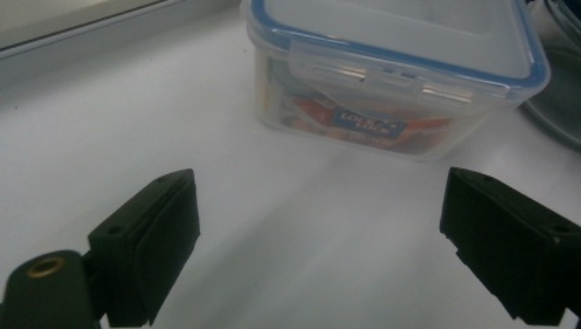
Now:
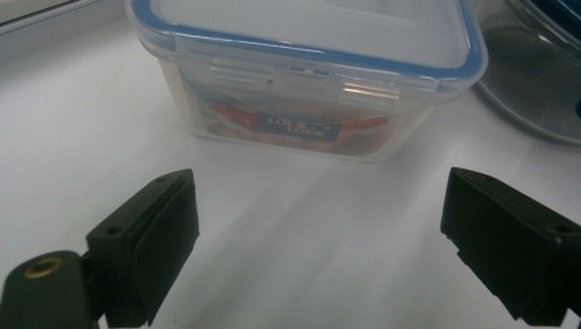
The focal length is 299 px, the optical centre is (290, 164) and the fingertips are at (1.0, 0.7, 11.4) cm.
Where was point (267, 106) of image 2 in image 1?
[348, 102]
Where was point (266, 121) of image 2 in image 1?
[339, 116]
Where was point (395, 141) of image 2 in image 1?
[447, 144]
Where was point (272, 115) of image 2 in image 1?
[349, 111]
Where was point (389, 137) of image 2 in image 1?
[443, 139]
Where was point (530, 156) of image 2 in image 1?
[569, 168]
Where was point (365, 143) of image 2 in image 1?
[422, 142]
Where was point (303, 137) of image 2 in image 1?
[368, 133]
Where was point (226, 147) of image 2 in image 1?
[293, 138]
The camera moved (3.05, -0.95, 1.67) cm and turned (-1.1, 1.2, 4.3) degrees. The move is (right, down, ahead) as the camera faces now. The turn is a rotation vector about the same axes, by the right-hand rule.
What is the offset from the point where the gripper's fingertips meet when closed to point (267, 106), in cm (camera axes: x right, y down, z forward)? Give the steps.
Same point in image 1: (348, 102)
Lens distortion: small
Corrected for the turn = (348, 102) rotated by (1.1, -1.2, -4.3) degrees = (337, 92)
Shift in x = 337 − 267 = 70 px
Pixels from centre = 337 − 290 = 47 px
Depth = (focal length × move right − pixels from centre × move ahead) ÷ shift = (299 × 3.05 − 47 × 1.67) ÷ 70 = (911.95 − 78.49) ÷ 70 = 833.46 ÷ 70 = 11.9 cm
Right of the camera = (x − centre x) × depth ÷ focal length = (267 − 290) × 11.9 ÷ 299 = -0.9 cm
Down from the camera = (y − centre y) × depth ÷ focal length = (106 − 164) × 11.9 ÷ 299 = -2.3 cm
Offset = (right, down, depth) − fingertips = (-0.9, -2.3, 11.9) − (1.0, 0.7, 11.4) = (-1.9, -3.0, 0.5) cm
Is that point where the fingertips would close? no
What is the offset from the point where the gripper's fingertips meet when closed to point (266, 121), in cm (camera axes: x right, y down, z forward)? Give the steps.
Same point in image 1: (339, 116)
Lens distortion: small
Corrected for the turn = (339, 116) rotated by (1.1, -1.2, -4.3) degrees = (329, 107)
Shift in x = 329 − 266 = 63 px
Pixels from centre = 329 − 290 = 39 px
Depth = (focal length × move right − pixels from centre × move ahead) ÷ shift = (299 × 3.05 − 39 × 1.67) ÷ 63 = (911.95 − 65.13) ÷ 63 = 846.82 ÷ 63 = 13.4 cm
Right of the camera = (x − centre x) × depth ÷ focal length = (266 − 290) × 13.4 ÷ 299 = -1.1 cm
Down from the camera = (y − centre y) × depth ÷ focal length = (121 − 164) × 13.4 ÷ 299 = -1.9 cm
Offset = (right, down, depth) − fingertips = (-1.1, -1.9, 13.4) − (1.0, 0.7, 11.4) = (-2.1, -2.6, 2.0) cm
Is that point where the fingertips would close? no
